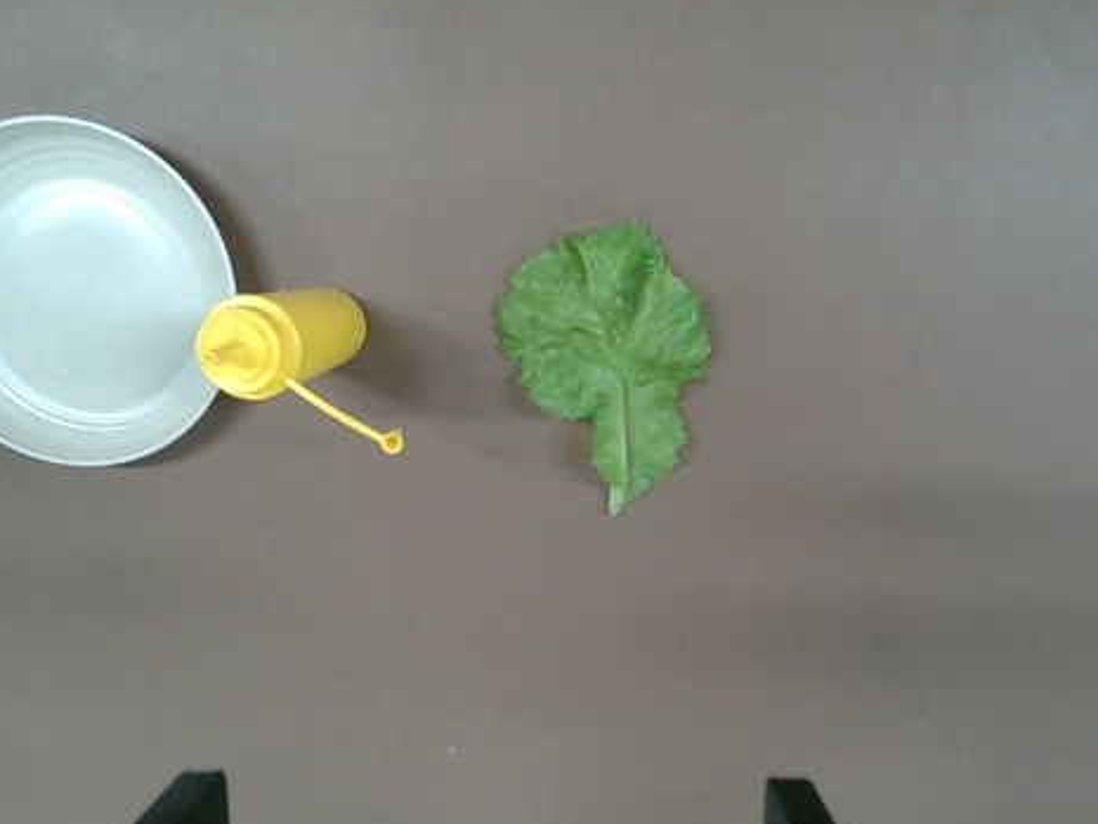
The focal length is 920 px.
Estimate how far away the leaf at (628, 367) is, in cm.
54.1
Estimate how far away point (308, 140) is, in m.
0.524
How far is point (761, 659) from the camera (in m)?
0.593
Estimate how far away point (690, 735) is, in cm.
60.7
